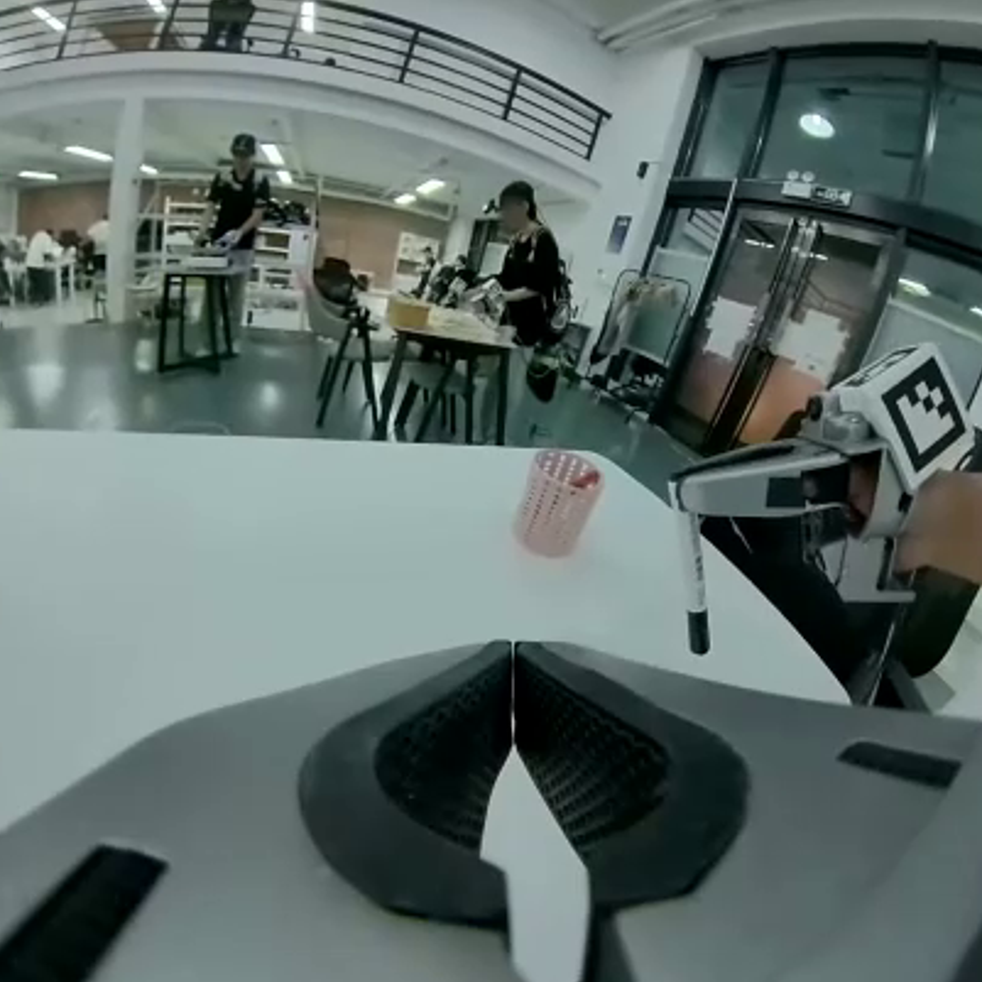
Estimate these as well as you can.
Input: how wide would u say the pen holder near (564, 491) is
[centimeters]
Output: 7.5cm
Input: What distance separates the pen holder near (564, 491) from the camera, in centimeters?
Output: 38.0cm
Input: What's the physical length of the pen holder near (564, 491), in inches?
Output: 4.9in
